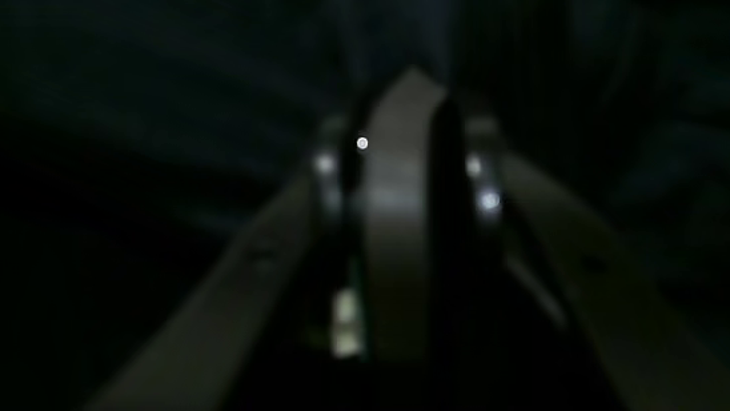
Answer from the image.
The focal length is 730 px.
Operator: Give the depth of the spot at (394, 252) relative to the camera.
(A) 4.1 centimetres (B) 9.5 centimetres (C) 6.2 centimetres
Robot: (B)
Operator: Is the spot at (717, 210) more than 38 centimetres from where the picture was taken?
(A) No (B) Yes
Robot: (A)
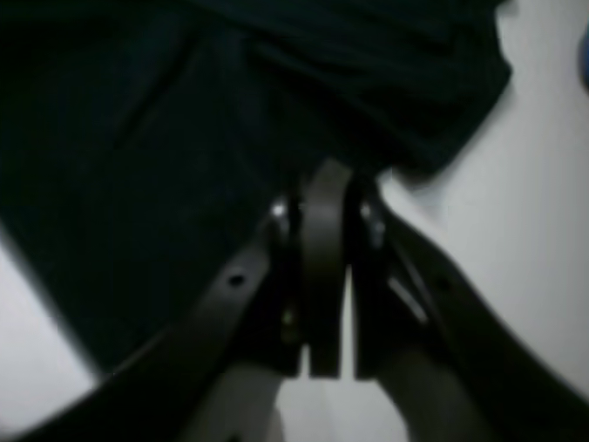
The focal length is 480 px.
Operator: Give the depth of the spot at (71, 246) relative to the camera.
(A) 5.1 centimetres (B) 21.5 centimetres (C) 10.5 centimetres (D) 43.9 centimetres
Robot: (B)
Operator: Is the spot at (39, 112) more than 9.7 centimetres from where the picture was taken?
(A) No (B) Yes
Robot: (B)
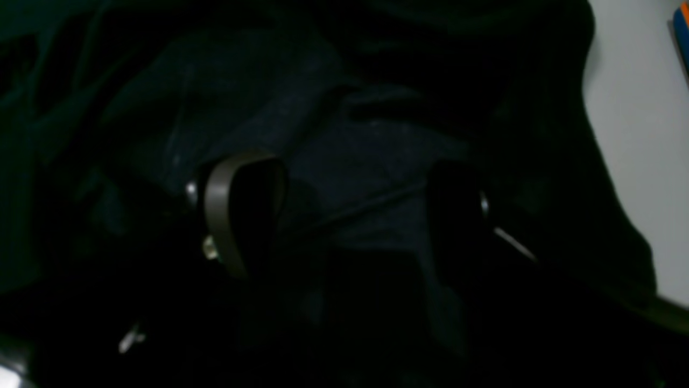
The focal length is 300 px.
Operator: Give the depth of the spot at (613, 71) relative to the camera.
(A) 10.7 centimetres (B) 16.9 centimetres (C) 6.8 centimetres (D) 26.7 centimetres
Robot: (B)
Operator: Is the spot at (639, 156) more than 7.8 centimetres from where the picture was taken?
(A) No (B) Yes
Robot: (B)
